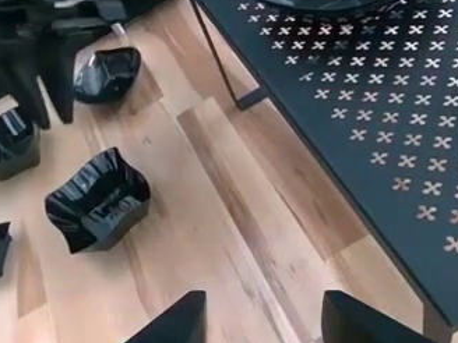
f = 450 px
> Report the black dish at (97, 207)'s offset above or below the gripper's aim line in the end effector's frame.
down: 7.4 centimetres
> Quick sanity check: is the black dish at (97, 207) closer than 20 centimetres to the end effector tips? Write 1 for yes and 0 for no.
0
